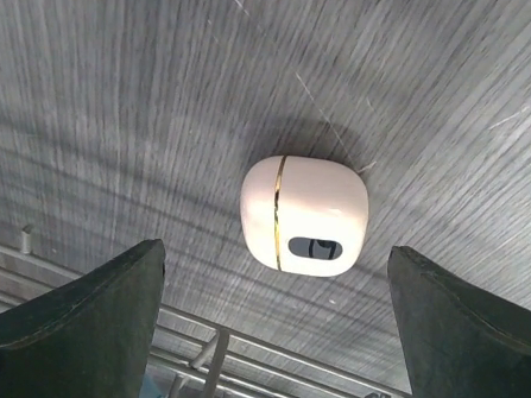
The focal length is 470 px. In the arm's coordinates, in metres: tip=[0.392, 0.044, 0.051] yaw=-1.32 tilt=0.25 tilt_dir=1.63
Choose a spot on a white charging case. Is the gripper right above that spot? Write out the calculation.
White charging case: at (303, 204)
Spot straight below the gripper: (283, 228)
Offset right in the image ≈ 0.006 m
Offset up in the image ≈ 0.010 m
Image right, in the arm's axes = (cos(yaw), sin(yaw)) = (cos(-1.32), sin(-1.32)) = (0.248, -0.969)
Image up, in the arm's axes = (-sin(yaw), cos(yaw)) = (0.969, 0.248)
Move = offset right × image right + offset up × image up = 0.006 × (0.248, -0.969) + 0.010 × (0.969, 0.248) = (0.011, -0.003) m
Goal = tip + move = (0.392, 0.044) + (0.011, -0.003) = (0.403, 0.041) m
Distance to move = √(0.011² + (-0.003)²) = 0.011 m
Lined up (within 0.02 m)? 0.011 < 0.02, so yes
